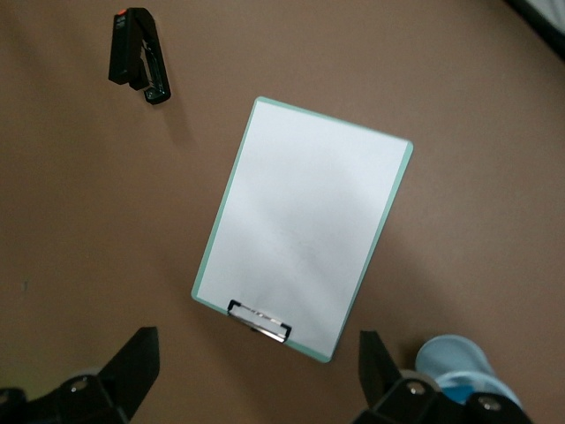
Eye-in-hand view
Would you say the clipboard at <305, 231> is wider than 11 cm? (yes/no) yes
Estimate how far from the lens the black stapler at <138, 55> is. ~46.0 cm
